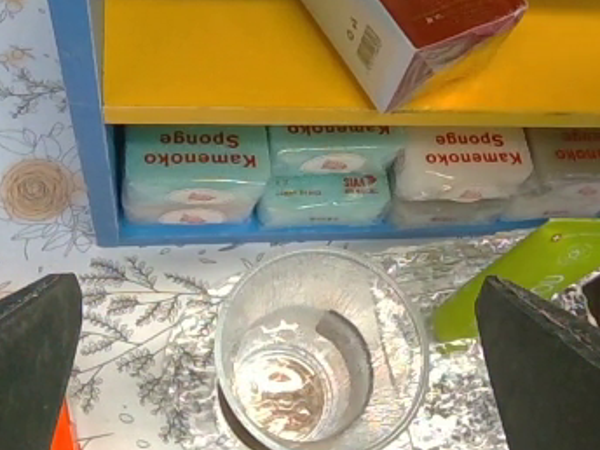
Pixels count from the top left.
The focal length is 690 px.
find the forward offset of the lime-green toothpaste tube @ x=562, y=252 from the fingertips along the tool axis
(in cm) About 7.6 cm, forward only.
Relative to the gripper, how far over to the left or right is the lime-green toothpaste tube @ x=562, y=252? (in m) Approximately 0.108 m to the right.
